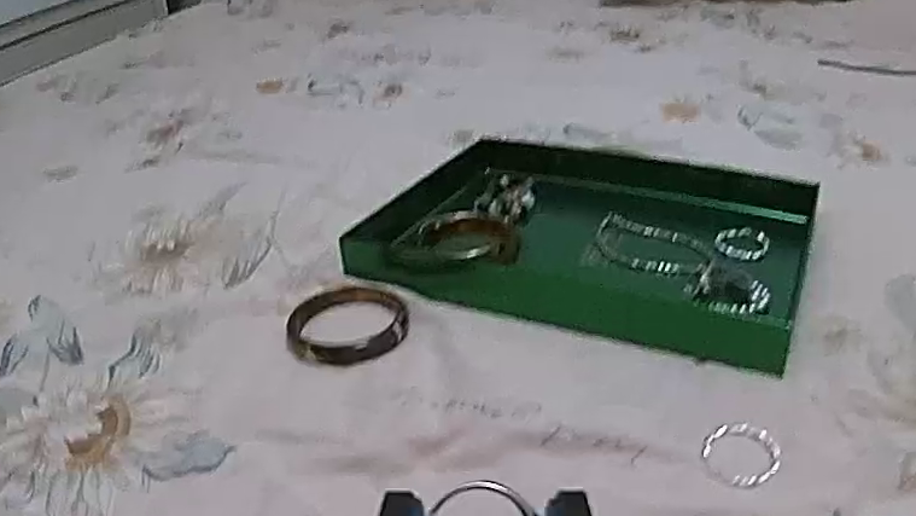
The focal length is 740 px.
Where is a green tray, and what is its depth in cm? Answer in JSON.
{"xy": [559, 279], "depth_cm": 43.1}
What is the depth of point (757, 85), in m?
0.896
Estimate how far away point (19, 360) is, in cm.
43.1
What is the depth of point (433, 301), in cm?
47.2
